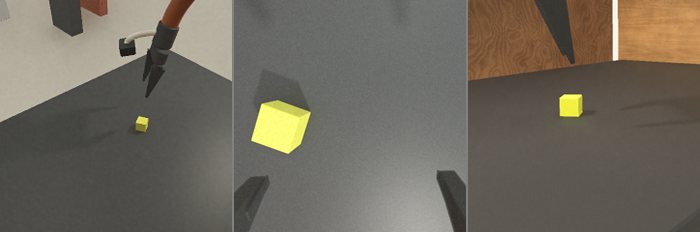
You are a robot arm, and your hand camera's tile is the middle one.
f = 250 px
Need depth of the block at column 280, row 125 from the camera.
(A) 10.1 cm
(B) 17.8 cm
(B) 17.8 cm
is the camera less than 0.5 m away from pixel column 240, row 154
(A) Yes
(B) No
(A) Yes
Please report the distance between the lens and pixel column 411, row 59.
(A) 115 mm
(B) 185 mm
(B) 185 mm
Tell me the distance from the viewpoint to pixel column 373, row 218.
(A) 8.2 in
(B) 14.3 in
(A) 8.2 in
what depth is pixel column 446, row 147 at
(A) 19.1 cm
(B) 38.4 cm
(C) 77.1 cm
(A) 19.1 cm
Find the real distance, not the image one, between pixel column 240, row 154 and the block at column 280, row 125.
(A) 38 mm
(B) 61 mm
(B) 61 mm
